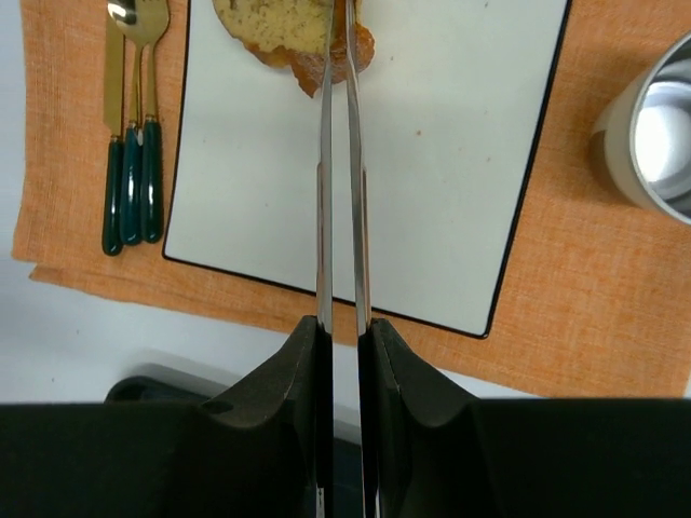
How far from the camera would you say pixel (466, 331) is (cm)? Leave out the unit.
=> 24
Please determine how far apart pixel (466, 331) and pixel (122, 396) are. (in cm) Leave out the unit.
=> 27
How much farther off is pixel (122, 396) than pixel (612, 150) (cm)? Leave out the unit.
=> 15
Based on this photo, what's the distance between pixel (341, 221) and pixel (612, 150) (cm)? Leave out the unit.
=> 14
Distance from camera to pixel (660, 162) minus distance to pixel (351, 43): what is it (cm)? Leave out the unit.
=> 3
